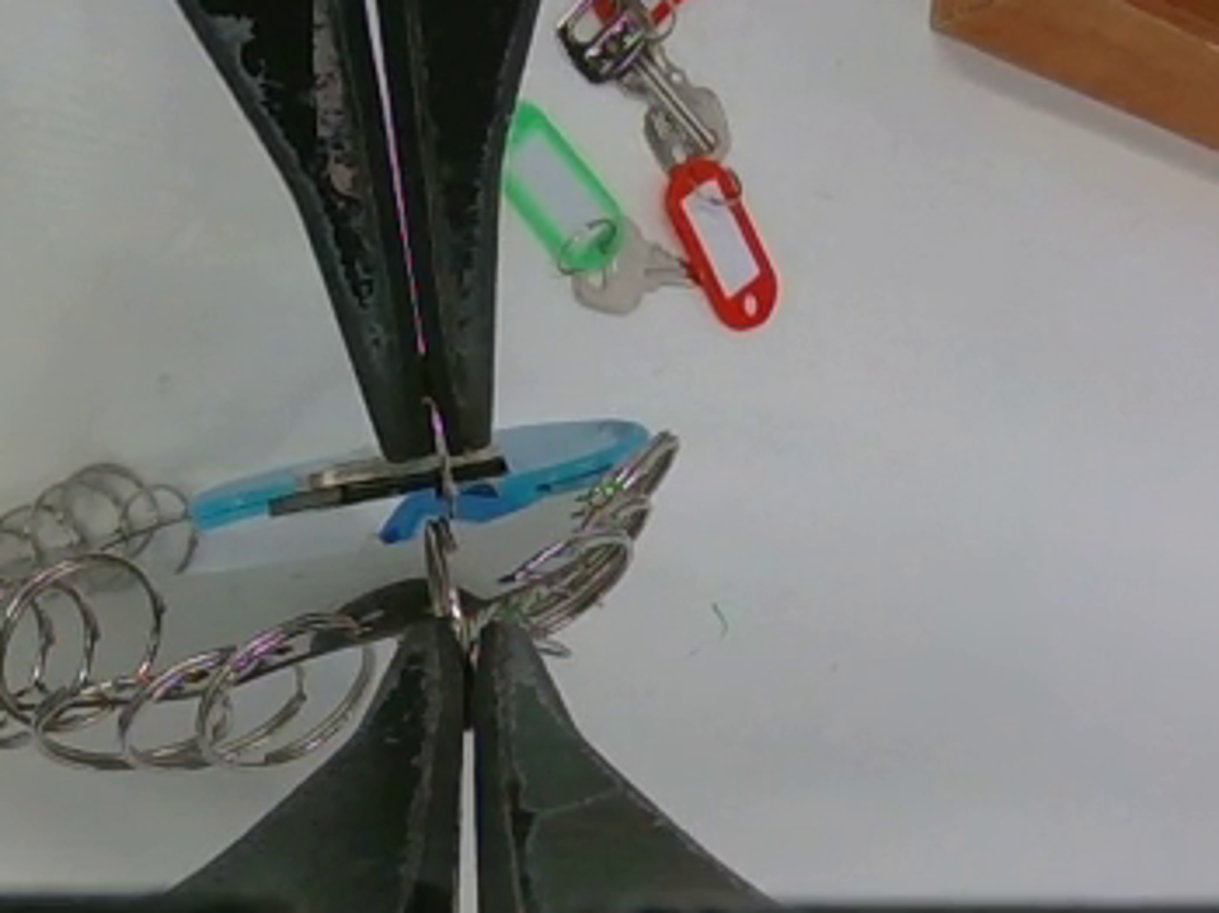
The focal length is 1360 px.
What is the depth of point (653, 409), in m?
0.356
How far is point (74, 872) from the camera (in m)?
0.296
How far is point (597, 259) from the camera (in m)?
0.348
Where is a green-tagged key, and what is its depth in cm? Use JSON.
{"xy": [555, 193], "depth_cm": 34.3}
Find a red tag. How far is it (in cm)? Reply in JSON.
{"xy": [712, 214], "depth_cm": 36.0}
